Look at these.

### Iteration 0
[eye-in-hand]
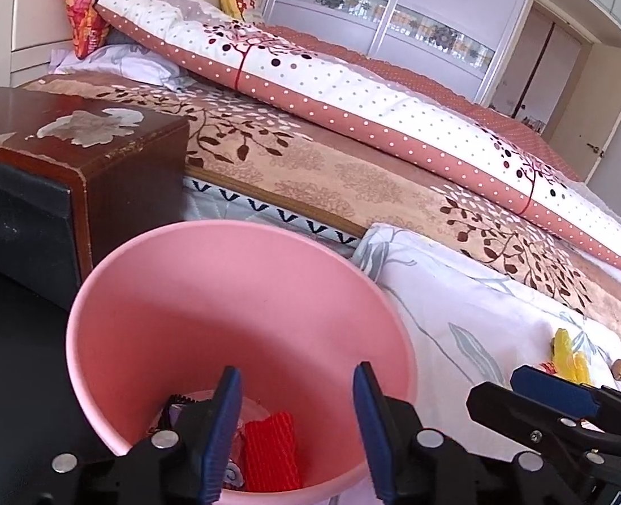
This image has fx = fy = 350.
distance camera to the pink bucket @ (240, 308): 13.1 in
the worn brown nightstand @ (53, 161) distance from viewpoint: 8.6 in
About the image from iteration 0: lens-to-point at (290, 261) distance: 12.0 in

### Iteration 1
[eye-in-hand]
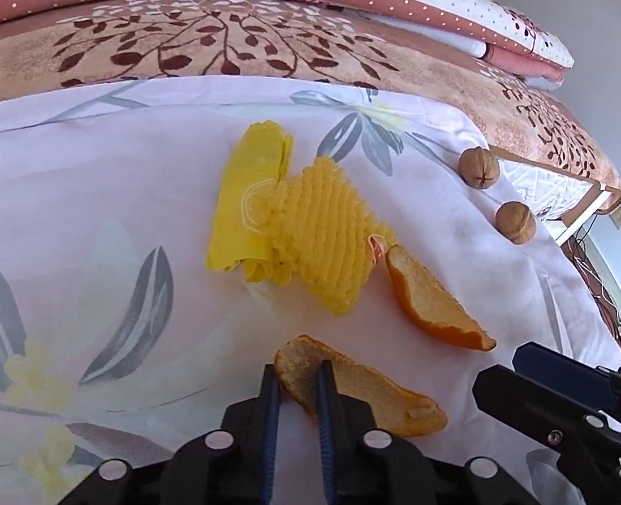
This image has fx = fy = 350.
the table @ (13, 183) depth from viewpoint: 5.5 in
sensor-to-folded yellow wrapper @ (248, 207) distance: 5.5 in
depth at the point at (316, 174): 6.4 in

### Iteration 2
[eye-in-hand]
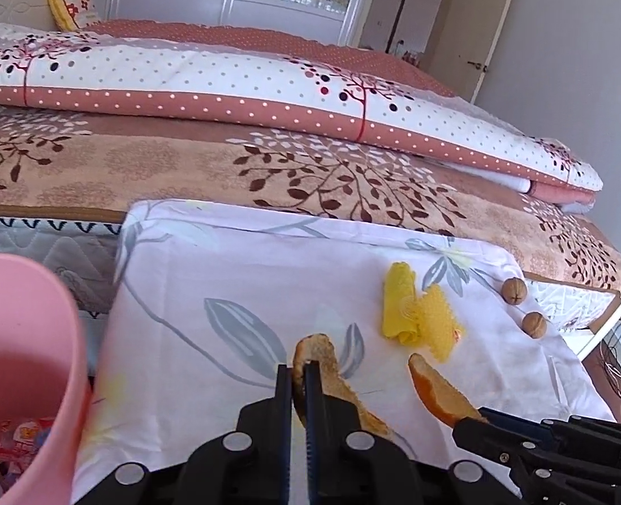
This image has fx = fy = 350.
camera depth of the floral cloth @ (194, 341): 9.4 in
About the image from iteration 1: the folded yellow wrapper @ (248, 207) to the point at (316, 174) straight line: 1.6 in
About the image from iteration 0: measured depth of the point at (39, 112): 11.5 in
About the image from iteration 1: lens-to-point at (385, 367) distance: 5.7 in
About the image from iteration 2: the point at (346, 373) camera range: 10.0 in
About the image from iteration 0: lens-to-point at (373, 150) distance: 24.4 in
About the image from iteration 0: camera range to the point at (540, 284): 18.6 in
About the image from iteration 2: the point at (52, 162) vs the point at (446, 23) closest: the point at (52, 162)
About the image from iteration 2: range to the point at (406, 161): 25.5 in
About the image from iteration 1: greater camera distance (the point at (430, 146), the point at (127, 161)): the point at (430, 146)
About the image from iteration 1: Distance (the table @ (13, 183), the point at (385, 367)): 8.7 in
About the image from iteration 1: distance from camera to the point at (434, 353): 6.1 in
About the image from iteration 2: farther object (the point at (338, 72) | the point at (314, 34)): the point at (314, 34)
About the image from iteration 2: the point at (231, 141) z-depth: 19.8 in
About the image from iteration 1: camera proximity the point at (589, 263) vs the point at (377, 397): the point at (377, 397)
